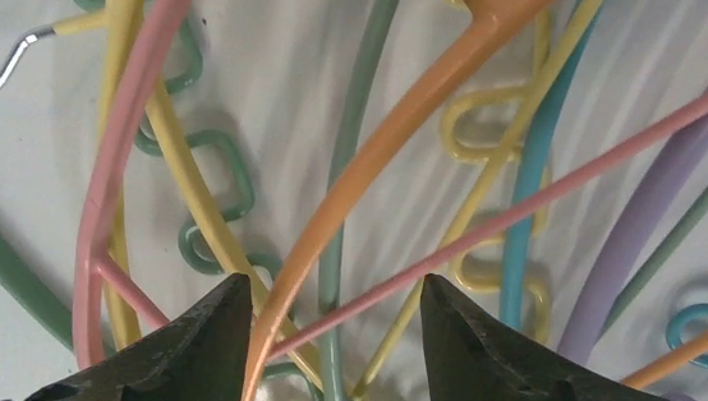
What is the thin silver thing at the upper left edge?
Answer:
A bent metal hook or wire end
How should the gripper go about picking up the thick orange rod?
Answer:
Grip it gently across its width and lift slowly so that it doesn't drag the other pieces along.
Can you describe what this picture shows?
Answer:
A close-up of a jumble of colourful plastic-coated rods and bent hooks on a pale surface, with two dark gripper fingers at the bottom.
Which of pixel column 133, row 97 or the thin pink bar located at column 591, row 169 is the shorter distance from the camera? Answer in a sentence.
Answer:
Pretty sure it's pixel column 133, row 97.
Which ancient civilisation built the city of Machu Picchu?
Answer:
The Inca
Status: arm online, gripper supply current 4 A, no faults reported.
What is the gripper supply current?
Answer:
4 A
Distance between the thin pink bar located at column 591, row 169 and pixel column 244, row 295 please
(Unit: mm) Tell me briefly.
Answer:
roughly 118 mm
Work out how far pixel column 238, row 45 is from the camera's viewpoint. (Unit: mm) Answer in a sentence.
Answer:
It's about 177 mm away.
